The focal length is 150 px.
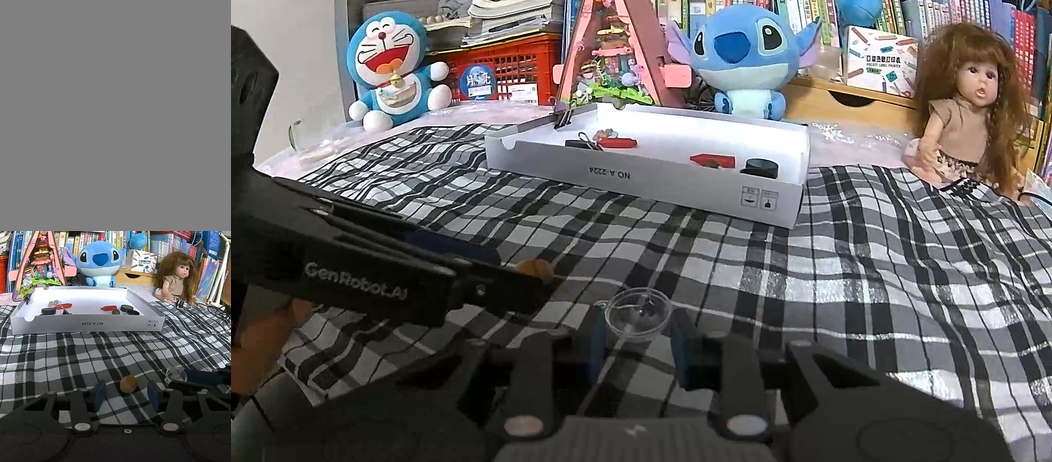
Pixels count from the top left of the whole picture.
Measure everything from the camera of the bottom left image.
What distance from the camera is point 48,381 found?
16.6 cm

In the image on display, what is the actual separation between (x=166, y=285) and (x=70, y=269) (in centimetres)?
37.0

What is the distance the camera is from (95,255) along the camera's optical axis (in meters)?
0.381

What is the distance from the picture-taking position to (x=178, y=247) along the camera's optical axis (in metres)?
0.581

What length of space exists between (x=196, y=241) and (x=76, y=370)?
2.976ft

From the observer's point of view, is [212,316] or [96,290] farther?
[212,316]

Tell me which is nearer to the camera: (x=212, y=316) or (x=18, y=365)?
(x=18, y=365)

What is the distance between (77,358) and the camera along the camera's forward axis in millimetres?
205

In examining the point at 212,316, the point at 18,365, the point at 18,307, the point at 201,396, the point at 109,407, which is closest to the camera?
the point at 201,396

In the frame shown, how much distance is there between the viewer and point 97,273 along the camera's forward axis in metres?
0.430

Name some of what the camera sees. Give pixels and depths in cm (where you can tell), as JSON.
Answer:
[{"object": "brown nut-like ball", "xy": [115, 312]}, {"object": "plaid bedspread", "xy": [47, 357], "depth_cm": 19.7}, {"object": "brown walnut-like ball", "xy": [127, 384], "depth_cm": 16.5}, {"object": "white shallow box", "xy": [88, 323], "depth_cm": 25.6}]

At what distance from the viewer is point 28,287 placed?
0.376 metres

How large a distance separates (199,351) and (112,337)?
0.174 meters

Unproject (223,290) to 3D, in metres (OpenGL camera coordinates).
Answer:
(0.631, 0.336, -0.678)

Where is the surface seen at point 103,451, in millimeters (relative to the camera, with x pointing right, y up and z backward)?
(-5, -39, -46)

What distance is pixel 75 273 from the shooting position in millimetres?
431

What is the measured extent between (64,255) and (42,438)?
52.2 centimetres

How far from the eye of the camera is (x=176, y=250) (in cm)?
58.8
